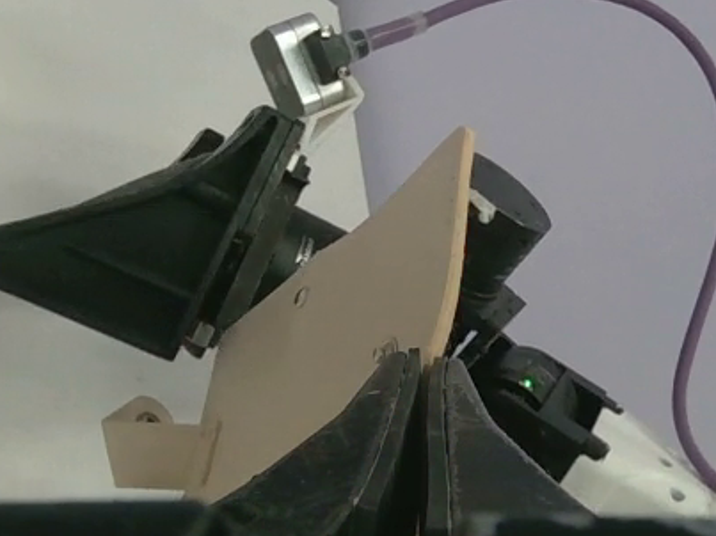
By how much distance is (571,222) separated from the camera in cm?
74.8

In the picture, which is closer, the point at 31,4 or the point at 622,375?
the point at 31,4

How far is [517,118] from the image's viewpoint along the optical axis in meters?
0.792

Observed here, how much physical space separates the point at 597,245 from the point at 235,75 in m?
0.370

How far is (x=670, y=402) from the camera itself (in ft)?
2.225

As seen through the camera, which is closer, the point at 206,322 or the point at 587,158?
the point at 206,322

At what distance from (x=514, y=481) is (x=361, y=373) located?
0.099 m

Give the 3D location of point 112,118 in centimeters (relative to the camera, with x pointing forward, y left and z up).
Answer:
(55.4, 16.5, 10.2)

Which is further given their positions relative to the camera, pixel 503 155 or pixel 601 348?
pixel 503 155

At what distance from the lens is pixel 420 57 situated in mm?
866

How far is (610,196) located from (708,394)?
210mm

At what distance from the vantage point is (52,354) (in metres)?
0.465

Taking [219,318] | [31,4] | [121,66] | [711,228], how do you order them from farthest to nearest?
[711,228]
[121,66]
[31,4]
[219,318]

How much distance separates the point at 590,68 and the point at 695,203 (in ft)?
0.577

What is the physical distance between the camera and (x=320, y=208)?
2.476 feet

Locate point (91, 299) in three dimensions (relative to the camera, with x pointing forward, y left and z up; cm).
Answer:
(29.3, 9.5, -1.2)

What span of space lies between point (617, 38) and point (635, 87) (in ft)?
0.183

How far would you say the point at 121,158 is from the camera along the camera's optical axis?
550 mm

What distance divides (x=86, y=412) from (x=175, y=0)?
1.139 feet

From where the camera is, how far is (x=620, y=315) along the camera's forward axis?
2.339ft

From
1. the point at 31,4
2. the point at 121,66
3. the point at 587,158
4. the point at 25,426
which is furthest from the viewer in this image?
the point at 587,158

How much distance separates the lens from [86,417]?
0.471 metres

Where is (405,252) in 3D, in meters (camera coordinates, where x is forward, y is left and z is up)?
(0.184, -0.012, 0.003)
